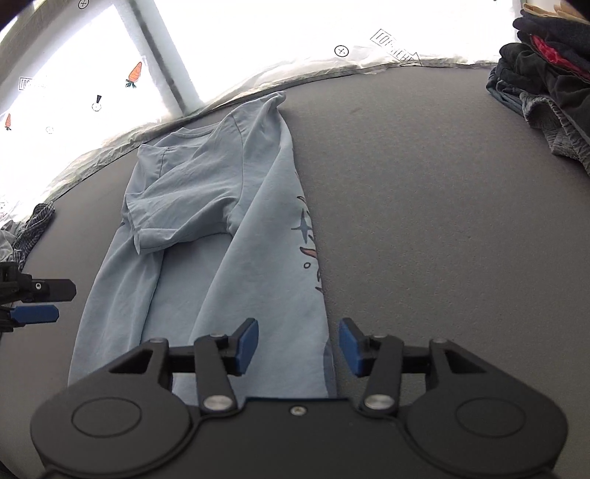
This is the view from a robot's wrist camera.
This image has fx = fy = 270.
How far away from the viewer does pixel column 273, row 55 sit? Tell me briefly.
Its depth is about 456 mm.

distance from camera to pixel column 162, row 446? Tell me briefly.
It's roughly 39 mm from the lens.

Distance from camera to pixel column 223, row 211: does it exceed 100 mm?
Yes

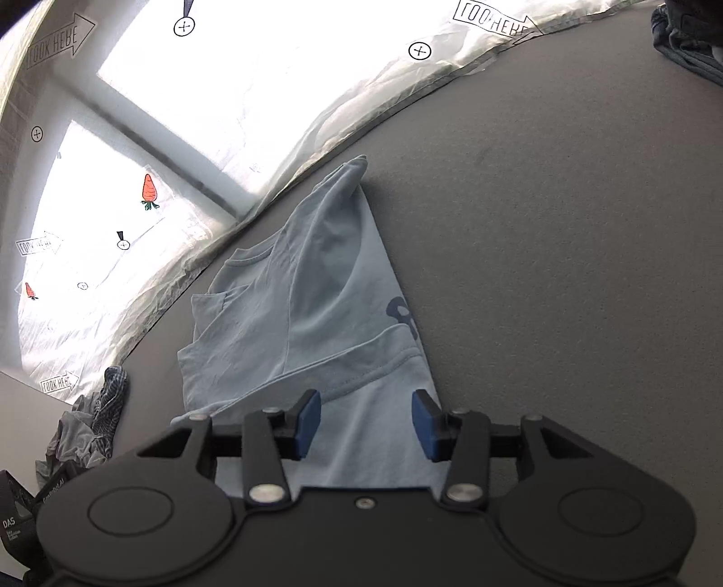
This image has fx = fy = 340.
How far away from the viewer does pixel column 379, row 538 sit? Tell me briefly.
Its depth is about 46 mm.

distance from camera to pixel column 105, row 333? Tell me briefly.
It's roughly 678 mm from the lens.

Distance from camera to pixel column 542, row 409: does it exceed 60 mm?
Yes

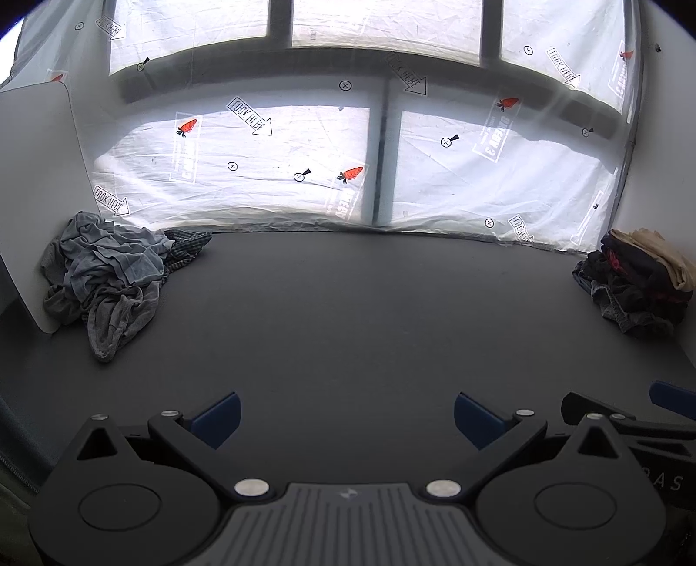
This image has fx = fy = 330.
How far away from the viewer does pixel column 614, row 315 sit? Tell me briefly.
Its depth is about 624 mm.

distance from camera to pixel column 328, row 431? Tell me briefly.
It's roughly 415 mm from the lens.

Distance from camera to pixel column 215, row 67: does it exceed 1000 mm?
No

